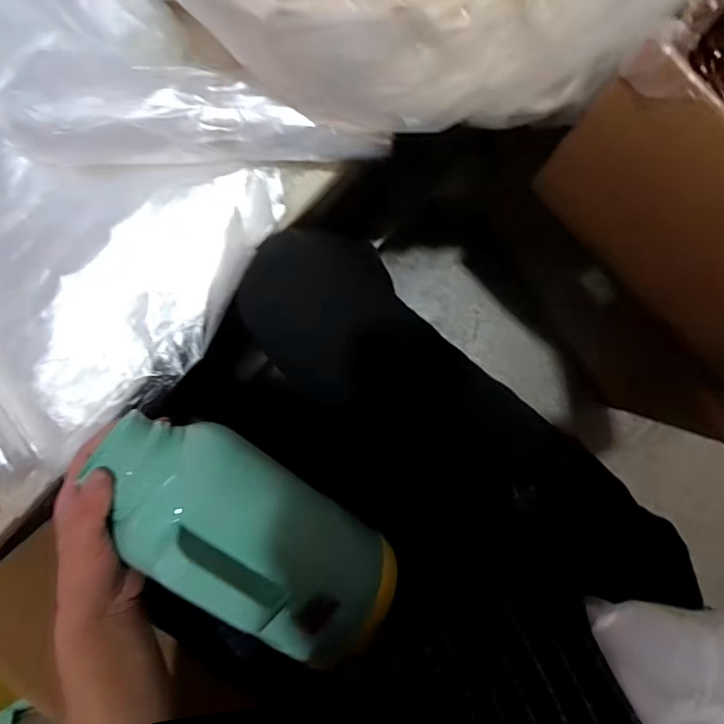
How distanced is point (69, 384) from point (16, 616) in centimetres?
30.7

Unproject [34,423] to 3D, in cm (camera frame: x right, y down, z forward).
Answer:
(-34.1, 6.4, 54.0)

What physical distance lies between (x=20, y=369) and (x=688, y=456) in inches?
44.87

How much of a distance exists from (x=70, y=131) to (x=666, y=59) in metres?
0.454

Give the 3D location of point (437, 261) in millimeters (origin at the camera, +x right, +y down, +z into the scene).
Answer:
(162, -215, 1108)

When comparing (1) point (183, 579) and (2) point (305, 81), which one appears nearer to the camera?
(1) point (183, 579)

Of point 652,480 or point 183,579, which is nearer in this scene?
point 183,579

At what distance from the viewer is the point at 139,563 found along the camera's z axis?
38.1 cm

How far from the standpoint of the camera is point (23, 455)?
0.534 meters

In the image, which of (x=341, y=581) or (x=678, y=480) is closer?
(x=341, y=581)

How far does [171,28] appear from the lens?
0.493 m

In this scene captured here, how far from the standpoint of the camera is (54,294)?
0.510 meters

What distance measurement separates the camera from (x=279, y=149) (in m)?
0.473

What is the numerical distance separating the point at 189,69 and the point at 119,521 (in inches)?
15.22

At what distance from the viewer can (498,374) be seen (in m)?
1.097

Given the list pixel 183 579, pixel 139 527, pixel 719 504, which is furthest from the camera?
pixel 719 504

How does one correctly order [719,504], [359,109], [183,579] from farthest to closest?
[719,504], [359,109], [183,579]

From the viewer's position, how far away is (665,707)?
0.208 m

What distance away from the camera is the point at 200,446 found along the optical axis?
0.416 meters

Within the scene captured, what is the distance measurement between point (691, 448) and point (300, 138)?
989mm

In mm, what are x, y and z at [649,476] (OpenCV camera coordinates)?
(592, 236, 1068)

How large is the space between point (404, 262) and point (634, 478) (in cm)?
66.1

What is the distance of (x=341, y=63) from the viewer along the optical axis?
0.391m
